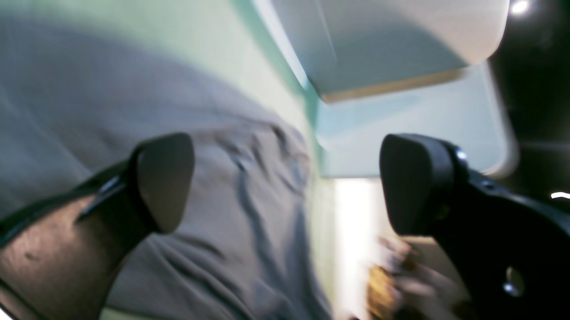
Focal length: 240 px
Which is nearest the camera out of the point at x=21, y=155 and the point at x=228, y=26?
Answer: point at x=21, y=155
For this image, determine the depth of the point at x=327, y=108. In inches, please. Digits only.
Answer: 31.4
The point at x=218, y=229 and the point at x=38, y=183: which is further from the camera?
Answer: point at x=218, y=229
